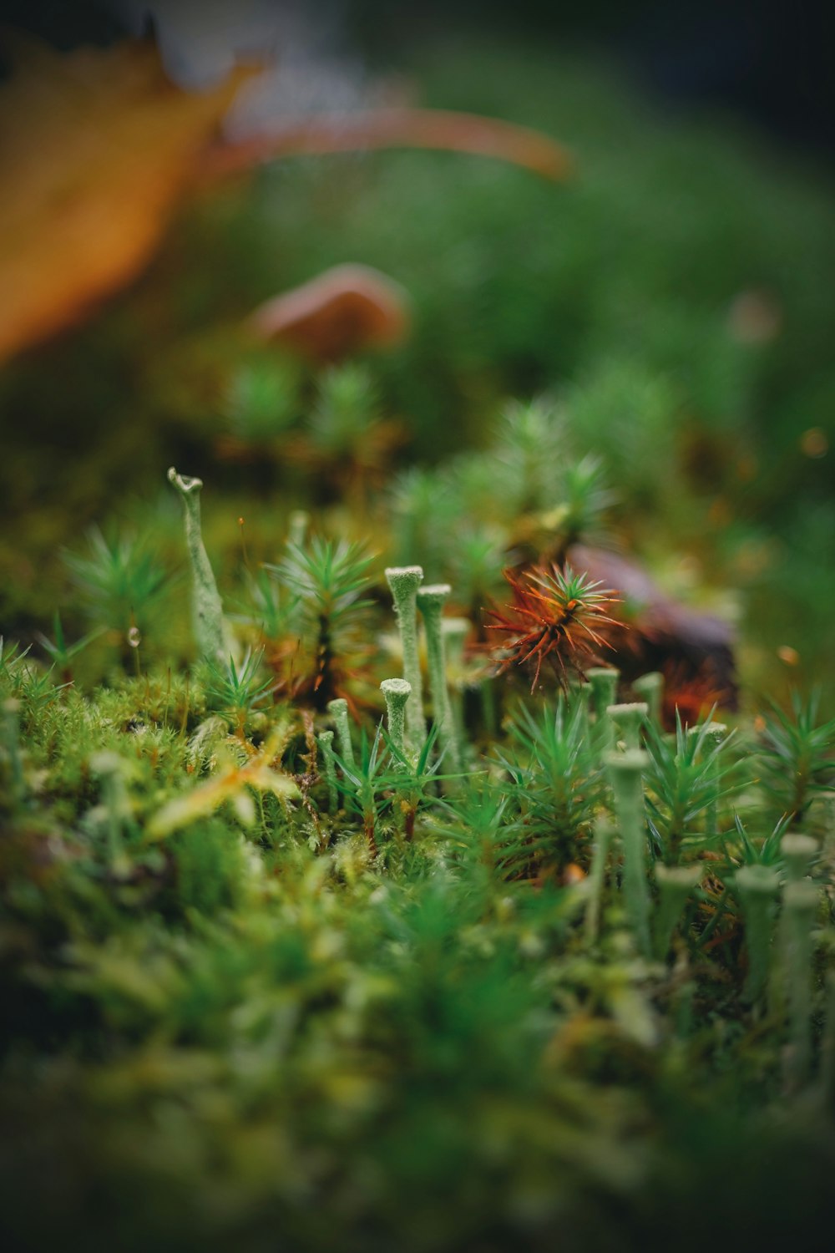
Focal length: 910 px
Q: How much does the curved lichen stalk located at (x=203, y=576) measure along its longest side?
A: 2.1 cm
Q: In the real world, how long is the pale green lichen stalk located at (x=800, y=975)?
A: 1.7 cm
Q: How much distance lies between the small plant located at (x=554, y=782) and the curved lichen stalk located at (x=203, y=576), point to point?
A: 4.2 cm
